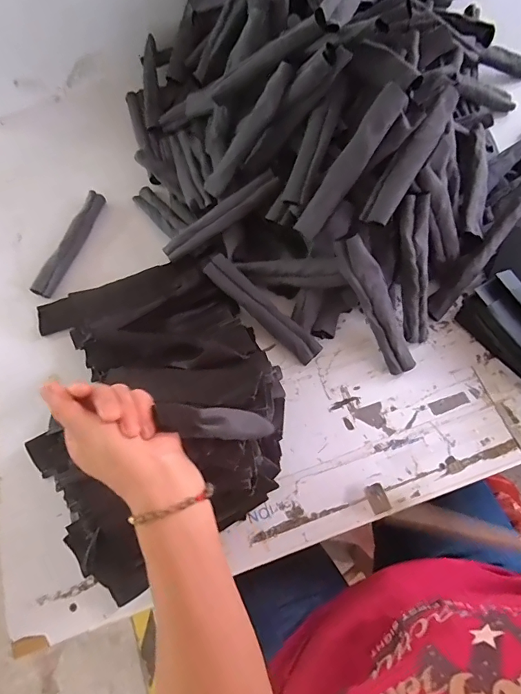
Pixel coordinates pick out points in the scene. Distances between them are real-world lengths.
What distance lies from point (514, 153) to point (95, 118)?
735 mm

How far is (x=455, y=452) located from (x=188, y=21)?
2.579 feet

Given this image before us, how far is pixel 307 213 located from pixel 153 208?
0.895 ft

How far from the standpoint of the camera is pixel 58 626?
473 mm

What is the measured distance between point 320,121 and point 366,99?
59 millimetres

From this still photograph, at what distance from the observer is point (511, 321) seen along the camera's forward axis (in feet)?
1.784

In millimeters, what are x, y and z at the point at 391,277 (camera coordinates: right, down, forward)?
(182, -96, 600)

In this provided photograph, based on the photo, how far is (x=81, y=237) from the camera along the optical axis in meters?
0.672

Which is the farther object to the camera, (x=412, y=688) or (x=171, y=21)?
(x=171, y=21)

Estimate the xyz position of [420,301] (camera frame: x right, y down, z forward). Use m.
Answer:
(0.210, -0.060, 0.567)

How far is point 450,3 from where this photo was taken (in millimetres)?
843

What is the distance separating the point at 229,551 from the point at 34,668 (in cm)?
96.8

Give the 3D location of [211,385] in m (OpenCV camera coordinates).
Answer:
(-0.055, 0.043, 0.486)

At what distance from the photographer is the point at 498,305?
551 millimetres

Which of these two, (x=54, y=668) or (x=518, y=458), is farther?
(x=54, y=668)

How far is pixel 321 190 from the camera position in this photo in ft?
1.727

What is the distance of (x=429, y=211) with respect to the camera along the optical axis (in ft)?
1.744

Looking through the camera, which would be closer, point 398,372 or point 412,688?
point 412,688

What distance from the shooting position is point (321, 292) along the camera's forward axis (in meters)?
0.582

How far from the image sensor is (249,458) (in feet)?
1.526

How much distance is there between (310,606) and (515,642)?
32.1cm

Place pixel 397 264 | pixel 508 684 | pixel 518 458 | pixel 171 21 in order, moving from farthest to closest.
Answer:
1. pixel 171 21
2. pixel 397 264
3. pixel 518 458
4. pixel 508 684

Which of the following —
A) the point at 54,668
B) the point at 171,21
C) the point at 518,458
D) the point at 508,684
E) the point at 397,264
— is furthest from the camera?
the point at 54,668
